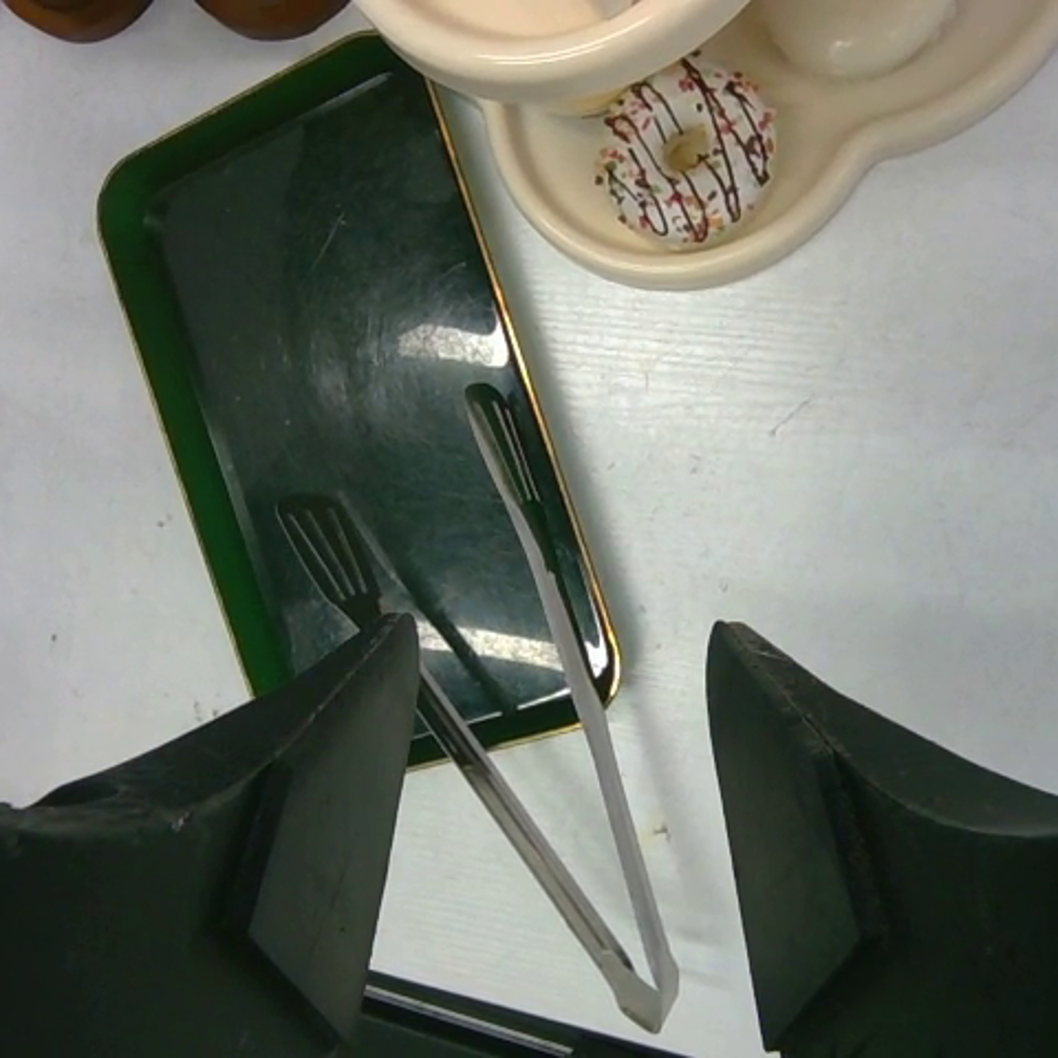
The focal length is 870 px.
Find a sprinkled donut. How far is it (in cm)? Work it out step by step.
Pixel: (693, 133)
Edges: (621, 219), (753, 87)
Apparent size = √((753 - 621)² + (219 - 87)²) = 187 px
True size ≈ 6.8 cm
Depth = focal length · true size / apparent size = 870 · 6.8 / 187 = 31.6 cm
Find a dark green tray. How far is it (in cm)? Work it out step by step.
Pixel: (300, 263)
Edges: (242, 94), (437, 678)
Apparent size = √((437 - 242)² + (678 - 94)²) = 616 px
True size ≈ 28.1 cm
Depth = focal length · true size / apparent size = 870 · 28.1 / 616 = 39.7 cm
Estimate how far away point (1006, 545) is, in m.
0.342
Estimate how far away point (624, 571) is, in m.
0.385
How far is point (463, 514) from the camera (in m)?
0.398
